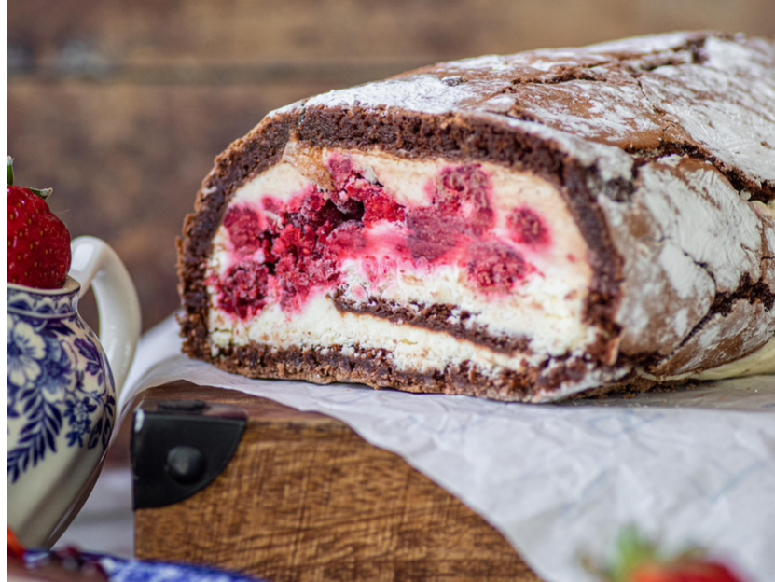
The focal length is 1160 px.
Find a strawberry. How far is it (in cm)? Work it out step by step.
Position in the image: (35, 239)
Endpoints: (9, 156), (48, 288)
Apparent span = sqrt((48 - 9)^2 + (288 - 156)^2) = 138 px
Physical span: about 3.4 cm
Depth = focal length * physical span / apparent span = 1160 * 3.4 / 138 = 28.6 cm
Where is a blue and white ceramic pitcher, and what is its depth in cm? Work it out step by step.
Position in the image: (64, 388)
Endpoints: (34, 545), (92, 237)
Apparent span = sqrt((92 - 34)^2 + (545 - 237)^2) = 313 px
Physical span: about 7.5 cm
Depth = focal length * physical span / apparent span = 1160 * 7.5 / 313 = 27.8 cm
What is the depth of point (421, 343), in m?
0.313
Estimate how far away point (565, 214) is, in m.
0.279
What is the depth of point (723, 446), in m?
0.264
